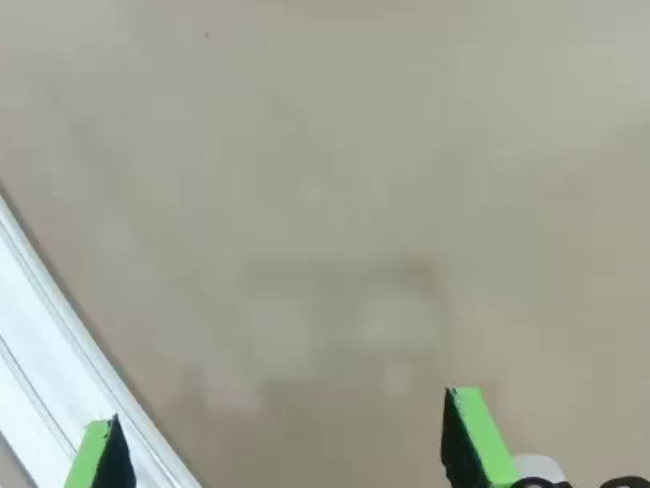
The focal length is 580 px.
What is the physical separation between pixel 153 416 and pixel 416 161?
16.2 centimetres

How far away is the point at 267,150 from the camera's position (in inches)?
10.04

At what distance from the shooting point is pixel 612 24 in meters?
0.258

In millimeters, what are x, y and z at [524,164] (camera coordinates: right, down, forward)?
(90, -36, 250)

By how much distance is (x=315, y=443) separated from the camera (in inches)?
9.33

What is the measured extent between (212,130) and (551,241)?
0.525 ft

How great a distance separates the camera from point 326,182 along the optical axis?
252 mm

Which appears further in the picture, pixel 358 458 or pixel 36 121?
pixel 36 121

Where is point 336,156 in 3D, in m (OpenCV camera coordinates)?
(0.005, -0.039, 0.253)

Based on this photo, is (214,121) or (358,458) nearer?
(358,458)

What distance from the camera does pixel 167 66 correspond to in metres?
0.263

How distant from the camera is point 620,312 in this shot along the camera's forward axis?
239 millimetres

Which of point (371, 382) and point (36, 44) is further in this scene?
point (36, 44)

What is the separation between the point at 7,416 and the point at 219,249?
0.131 m

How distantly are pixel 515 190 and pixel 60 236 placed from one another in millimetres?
211

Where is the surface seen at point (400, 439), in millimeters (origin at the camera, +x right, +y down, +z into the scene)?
(33, 82, 236)

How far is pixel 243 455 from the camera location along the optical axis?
0.237 m

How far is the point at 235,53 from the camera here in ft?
0.860

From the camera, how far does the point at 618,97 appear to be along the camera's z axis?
0.252 meters

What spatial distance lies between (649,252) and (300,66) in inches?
7.23

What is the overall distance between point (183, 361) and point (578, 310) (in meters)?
0.176
